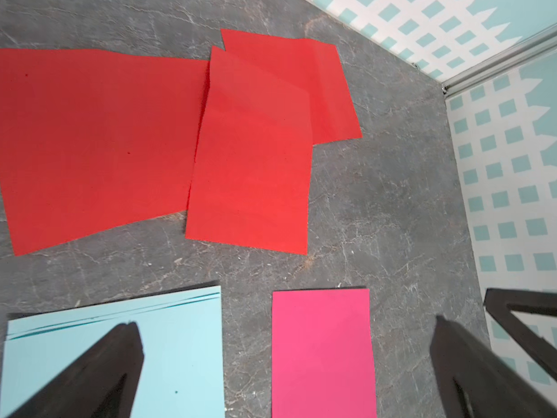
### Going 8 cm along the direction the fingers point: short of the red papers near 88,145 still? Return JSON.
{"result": true}

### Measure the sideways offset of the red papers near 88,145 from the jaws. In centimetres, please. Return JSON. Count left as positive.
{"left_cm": 16}

